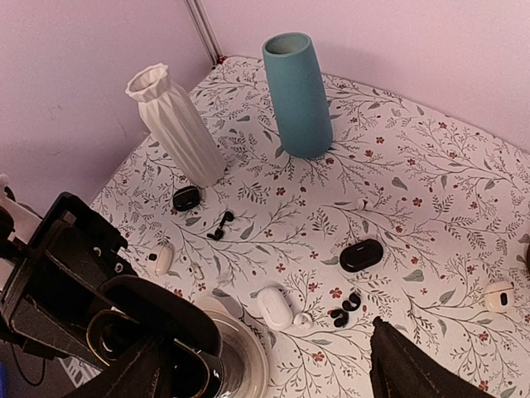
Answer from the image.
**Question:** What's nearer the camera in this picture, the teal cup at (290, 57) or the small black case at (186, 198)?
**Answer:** the teal cup

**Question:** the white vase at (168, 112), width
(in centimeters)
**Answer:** approx. 7.5 cm

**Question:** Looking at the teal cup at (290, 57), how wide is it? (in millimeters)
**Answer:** approx. 81 mm

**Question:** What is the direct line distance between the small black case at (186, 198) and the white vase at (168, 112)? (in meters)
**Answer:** approx. 0.181 m

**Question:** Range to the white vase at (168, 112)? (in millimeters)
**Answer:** approx. 374 mm

